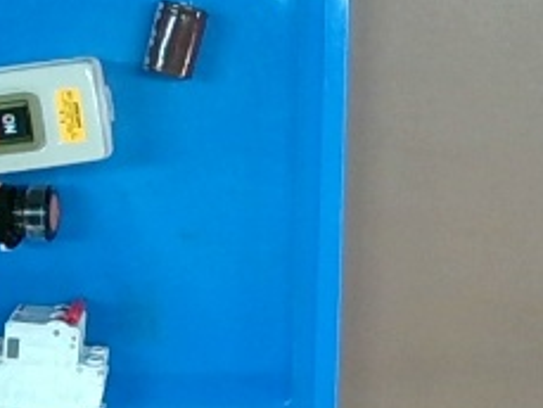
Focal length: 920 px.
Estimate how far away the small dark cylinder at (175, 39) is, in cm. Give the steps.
True size ~ 4.4 cm
Edge pixels: (166, 76), (185, 2)
Apparent size = sqrt((185 - 166)**2 + (76 - 2)**2) = 76 px
Depth = focal length * true size / apparent size = 920 * 4.4 / 76 = 53.3 cm
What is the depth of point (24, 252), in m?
0.580
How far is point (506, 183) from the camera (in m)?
0.578
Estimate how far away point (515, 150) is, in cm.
57.4
